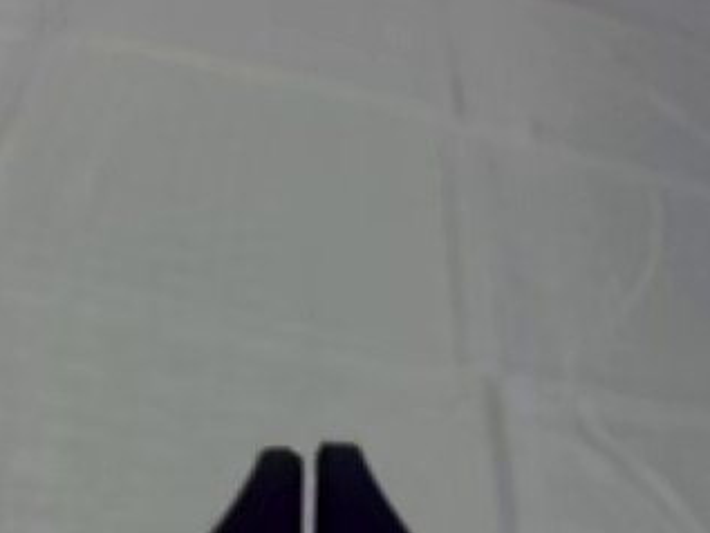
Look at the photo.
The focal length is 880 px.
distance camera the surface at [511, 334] ~37.5 cm
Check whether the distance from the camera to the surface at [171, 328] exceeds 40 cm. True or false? False
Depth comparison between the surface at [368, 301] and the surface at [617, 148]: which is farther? The surface at [617, 148]
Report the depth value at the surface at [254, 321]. ~34.7 cm
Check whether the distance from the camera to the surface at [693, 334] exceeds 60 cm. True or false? False
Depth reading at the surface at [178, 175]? ~39.8 cm
